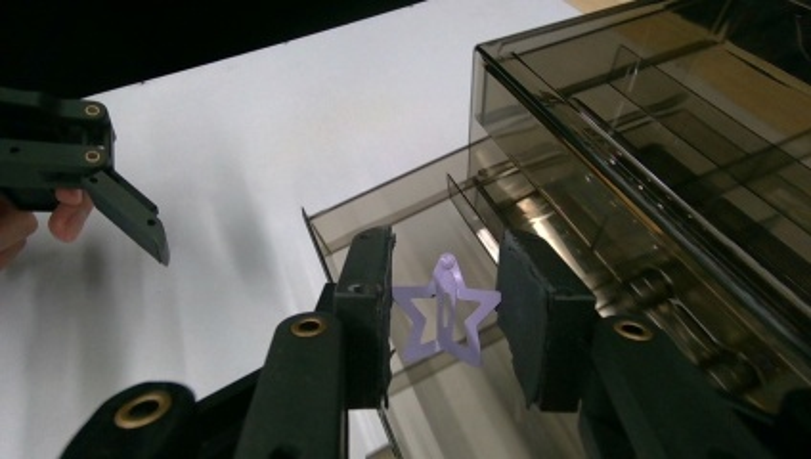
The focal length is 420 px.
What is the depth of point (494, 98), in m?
0.158
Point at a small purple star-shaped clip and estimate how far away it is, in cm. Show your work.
Location: (446, 287)
Edge pixels: (444, 350), (447, 252)
Size in pixels = √((447 − 444)² + (350 − 252)²) = 98 px
True size ≈ 2.1 cm
Depth = focal length × true size ÷ size in pixels = 420 × 2.1 ÷ 98 = 9.0 cm
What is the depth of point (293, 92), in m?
0.330
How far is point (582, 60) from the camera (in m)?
0.174
